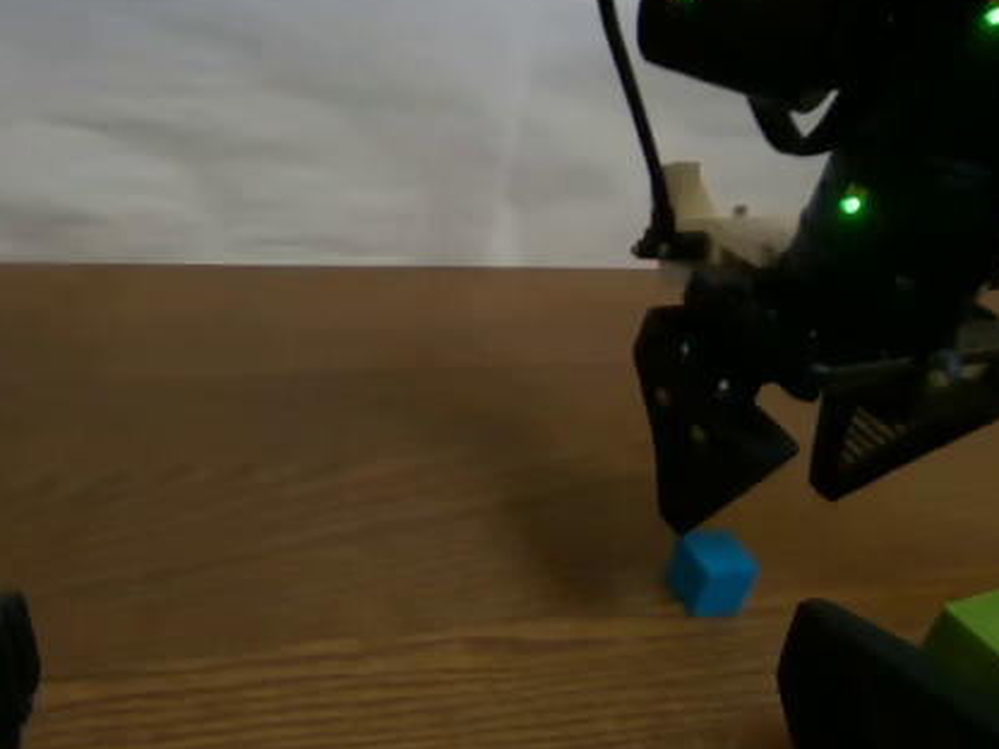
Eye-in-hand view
From the fingertips, the distance to the green cube seen at x=995, y=644 comes to 27 cm.
Seen from the wrist camera, the blue cube seen at x=712, y=574 is offset from the fingertips by 12 cm right.
Along the tool axis, the blue cube seen at x=712, y=574 sits beyond the tool tip by 20 cm.
